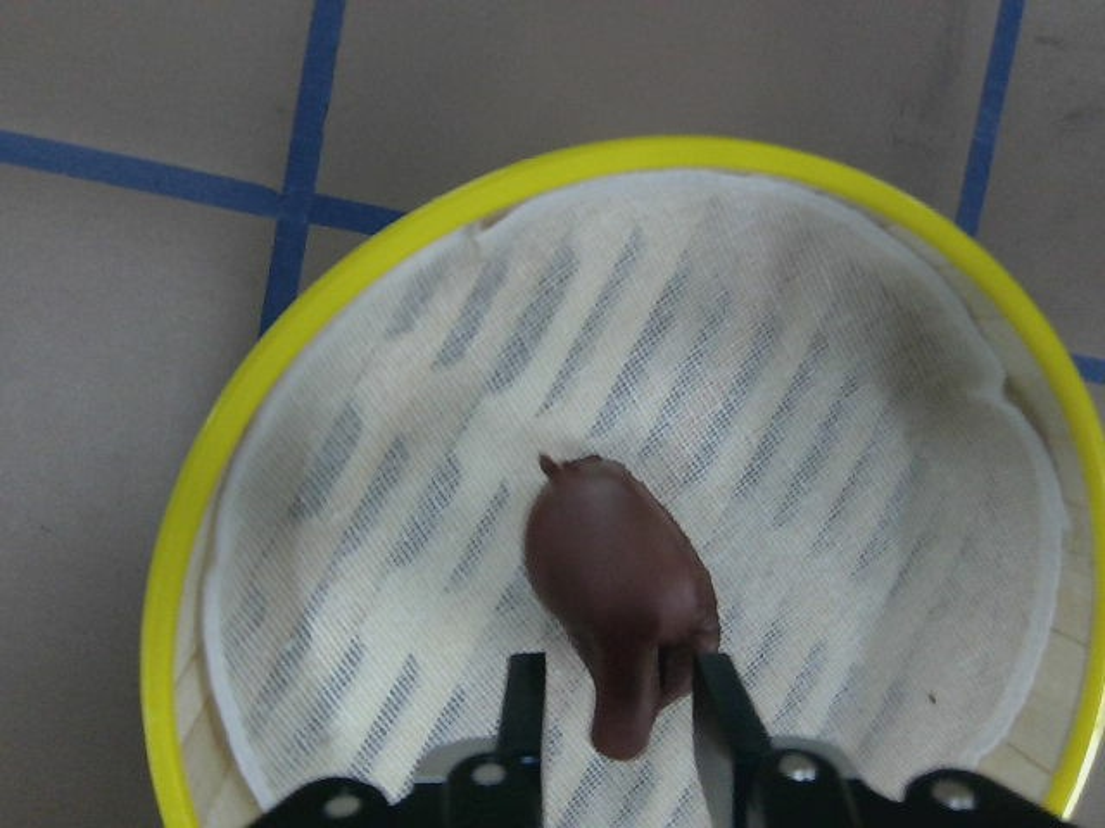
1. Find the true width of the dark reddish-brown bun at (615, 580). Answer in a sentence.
A grasp on the dark reddish-brown bun at (615, 580) requires a jaw opening of about 0.04 m.
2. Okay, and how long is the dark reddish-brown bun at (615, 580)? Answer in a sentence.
The overall length of the dark reddish-brown bun at (615, 580) works out to 0.06 m.
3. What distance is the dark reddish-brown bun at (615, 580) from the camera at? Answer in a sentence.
Relative to the camera, the dark reddish-brown bun at (615, 580) sits at a depth of 0.17 m.
